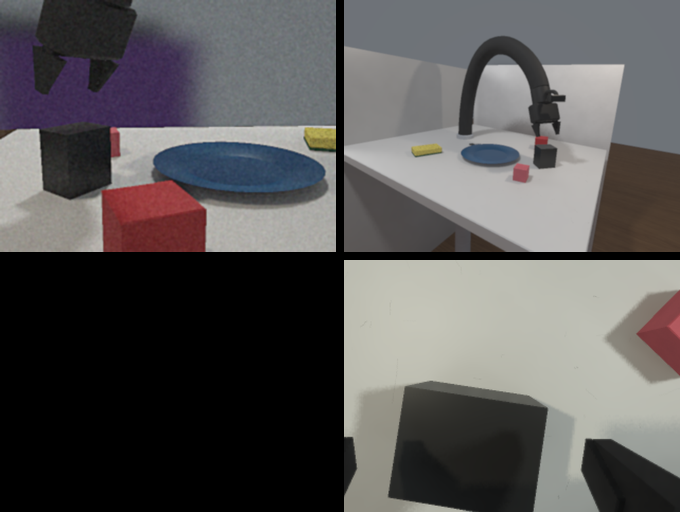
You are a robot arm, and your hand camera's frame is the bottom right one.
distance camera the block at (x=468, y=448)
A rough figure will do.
roughly 16 cm

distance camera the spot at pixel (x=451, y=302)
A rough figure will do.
roughly 23 cm

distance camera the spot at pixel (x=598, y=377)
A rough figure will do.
roughly 24 cm

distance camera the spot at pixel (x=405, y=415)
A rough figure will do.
roughly 16 cm

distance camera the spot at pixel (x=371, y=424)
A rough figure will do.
roughly 23 cm

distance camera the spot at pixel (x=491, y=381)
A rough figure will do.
roughly 24 cm

